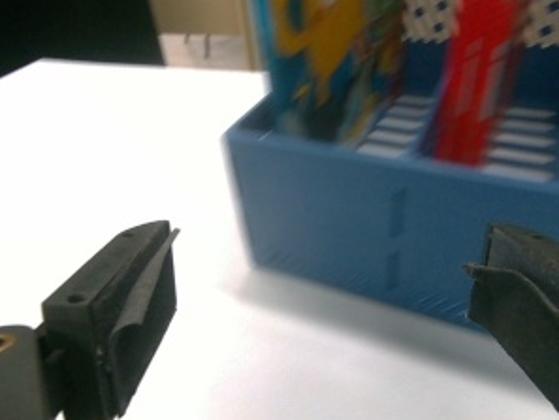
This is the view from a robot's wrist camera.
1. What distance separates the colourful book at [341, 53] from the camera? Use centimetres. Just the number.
26
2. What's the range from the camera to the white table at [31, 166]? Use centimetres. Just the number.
38
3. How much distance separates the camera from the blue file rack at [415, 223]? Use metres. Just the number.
0.17
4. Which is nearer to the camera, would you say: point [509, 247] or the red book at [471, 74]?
point [509, 247]
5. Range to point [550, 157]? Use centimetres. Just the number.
29
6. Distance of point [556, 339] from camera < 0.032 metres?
No.
